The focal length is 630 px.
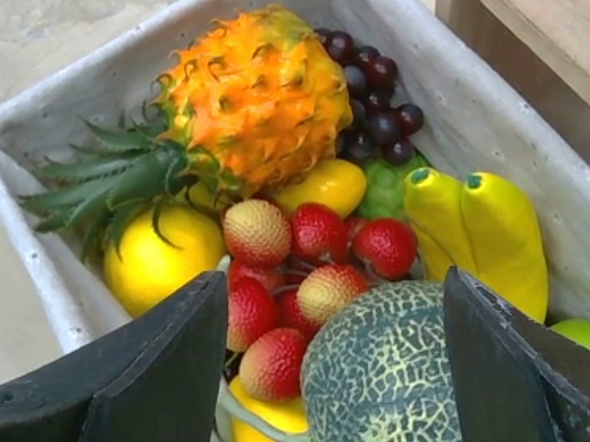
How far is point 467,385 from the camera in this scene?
11.8 centimetres

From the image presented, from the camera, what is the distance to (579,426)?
6.3 cm

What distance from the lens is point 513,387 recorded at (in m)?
0.09

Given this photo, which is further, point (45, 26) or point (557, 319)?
point (45, 26)

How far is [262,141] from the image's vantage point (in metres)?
0.33

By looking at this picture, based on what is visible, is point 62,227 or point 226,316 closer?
point 226,316

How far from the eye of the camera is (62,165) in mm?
370

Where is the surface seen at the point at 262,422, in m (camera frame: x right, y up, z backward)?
(-0.015, -0.094, -0.295)

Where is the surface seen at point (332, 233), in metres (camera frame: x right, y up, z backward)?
(0.022, -0.007, -0.359)

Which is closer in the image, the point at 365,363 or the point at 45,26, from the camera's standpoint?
the point at 365,363

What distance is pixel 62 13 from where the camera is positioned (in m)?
0.63

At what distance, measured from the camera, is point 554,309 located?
0.38 m

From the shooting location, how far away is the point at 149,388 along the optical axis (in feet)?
0.30

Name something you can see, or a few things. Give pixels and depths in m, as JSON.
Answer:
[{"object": "melon", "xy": [398, 426], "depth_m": 0.229}]

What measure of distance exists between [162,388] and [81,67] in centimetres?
30.1

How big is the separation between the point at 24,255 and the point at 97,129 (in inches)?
3.38

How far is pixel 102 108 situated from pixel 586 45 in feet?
0.89

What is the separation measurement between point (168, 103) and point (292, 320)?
133 millimetres
